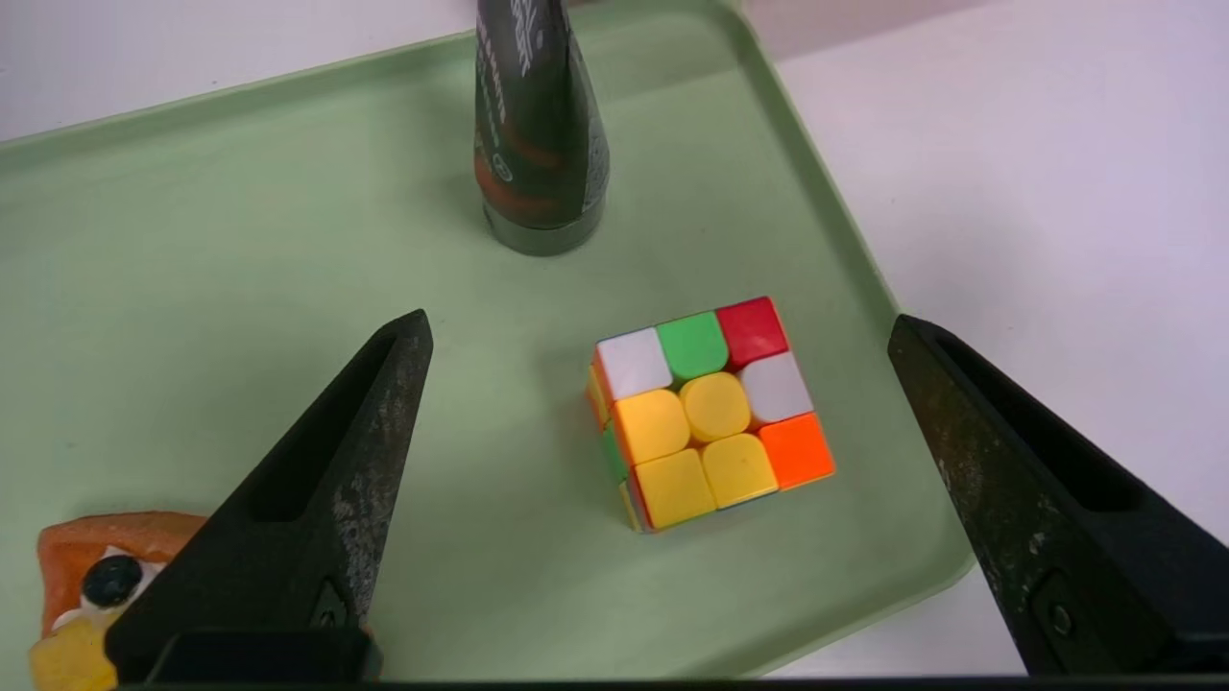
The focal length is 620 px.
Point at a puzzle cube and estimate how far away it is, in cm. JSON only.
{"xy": [710, 413], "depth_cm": 17.6}
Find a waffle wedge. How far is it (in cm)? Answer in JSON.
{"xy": [71, 574], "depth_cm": 16.8}
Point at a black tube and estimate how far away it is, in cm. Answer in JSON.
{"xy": [539, 145], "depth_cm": 16.1}
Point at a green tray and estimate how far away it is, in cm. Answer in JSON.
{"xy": [192, 239], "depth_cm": 23.5}
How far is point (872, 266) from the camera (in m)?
0.245
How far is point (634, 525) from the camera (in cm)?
21.1
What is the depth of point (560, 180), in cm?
18.1
